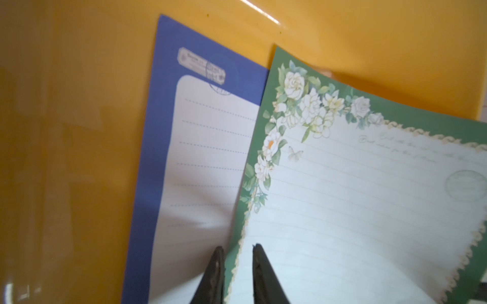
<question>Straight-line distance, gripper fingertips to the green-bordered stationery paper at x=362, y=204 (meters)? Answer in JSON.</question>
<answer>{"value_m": 0.098}</answer>
